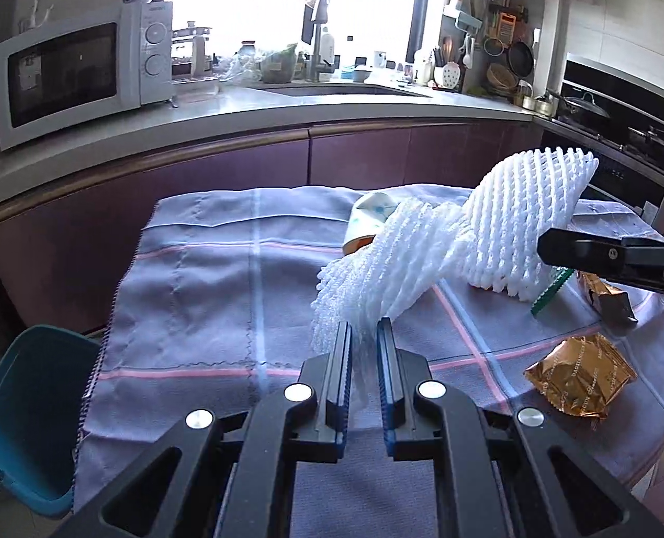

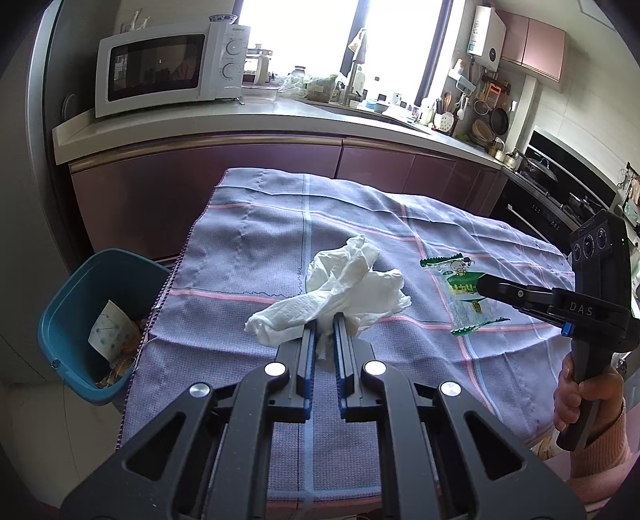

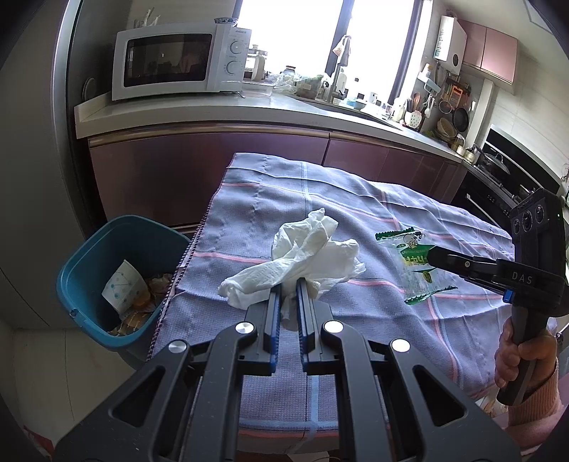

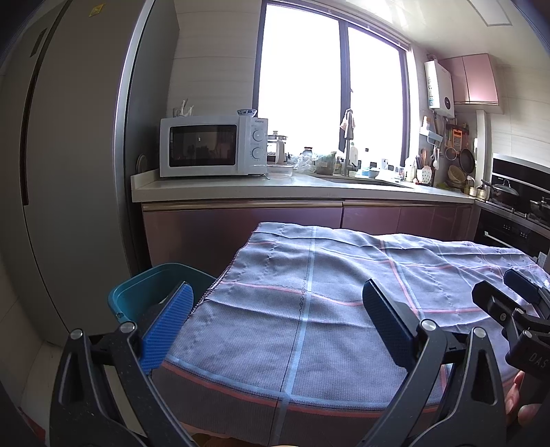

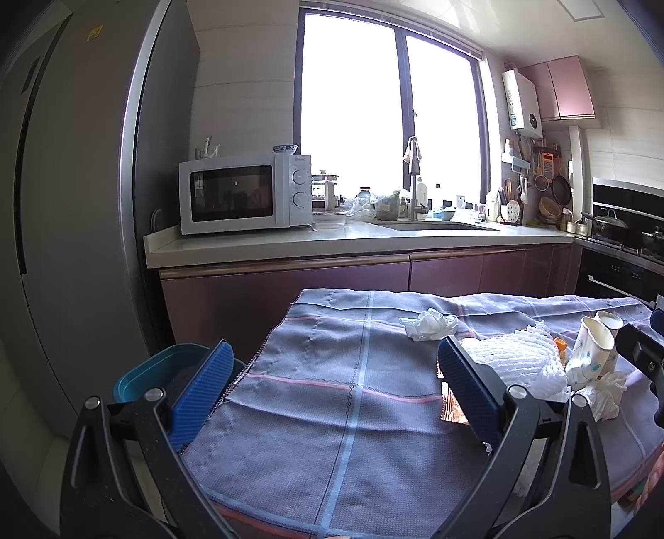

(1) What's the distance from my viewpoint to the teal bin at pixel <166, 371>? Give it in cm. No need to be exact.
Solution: 34 cm
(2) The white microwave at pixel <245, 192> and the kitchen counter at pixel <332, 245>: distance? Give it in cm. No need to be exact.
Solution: 34 cm
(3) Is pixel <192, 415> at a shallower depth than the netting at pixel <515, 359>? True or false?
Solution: true
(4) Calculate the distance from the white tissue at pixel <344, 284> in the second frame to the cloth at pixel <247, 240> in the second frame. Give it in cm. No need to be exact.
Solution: 16 cm
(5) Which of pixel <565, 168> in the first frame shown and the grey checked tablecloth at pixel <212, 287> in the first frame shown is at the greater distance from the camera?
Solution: the grey checked tablecloth at pixel <212, 287> in the first frame shown
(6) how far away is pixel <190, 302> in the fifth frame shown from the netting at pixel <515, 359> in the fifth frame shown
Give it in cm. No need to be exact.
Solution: 68 cm
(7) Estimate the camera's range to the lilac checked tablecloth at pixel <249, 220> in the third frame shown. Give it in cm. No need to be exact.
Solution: 27 cm
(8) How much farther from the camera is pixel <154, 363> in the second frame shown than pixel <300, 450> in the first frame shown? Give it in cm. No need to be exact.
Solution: 7 cm
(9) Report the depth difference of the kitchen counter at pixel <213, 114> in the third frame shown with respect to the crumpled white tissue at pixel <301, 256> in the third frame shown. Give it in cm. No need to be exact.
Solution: 34 cm
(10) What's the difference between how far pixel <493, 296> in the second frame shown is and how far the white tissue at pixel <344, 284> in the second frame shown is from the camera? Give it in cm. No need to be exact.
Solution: 3 cm
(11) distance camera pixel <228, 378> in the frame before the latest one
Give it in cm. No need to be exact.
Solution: 15 cm
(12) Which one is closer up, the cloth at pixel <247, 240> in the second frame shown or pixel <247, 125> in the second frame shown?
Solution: the cloth at pixel <247, 240> in the second frame shown
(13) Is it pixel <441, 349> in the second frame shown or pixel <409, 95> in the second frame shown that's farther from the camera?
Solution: pixel <409, 95> in the second frame shown
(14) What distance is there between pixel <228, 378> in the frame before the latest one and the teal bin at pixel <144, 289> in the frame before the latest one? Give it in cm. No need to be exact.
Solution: 32 cm
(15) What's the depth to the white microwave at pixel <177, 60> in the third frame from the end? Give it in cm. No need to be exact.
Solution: 45 cm
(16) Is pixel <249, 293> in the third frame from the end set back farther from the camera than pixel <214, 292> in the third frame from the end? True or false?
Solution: false
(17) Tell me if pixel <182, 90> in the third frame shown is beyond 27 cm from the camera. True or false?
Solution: true
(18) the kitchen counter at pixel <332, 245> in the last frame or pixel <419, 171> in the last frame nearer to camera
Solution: the kitchen counter at pixel <332, 245> in the last frame
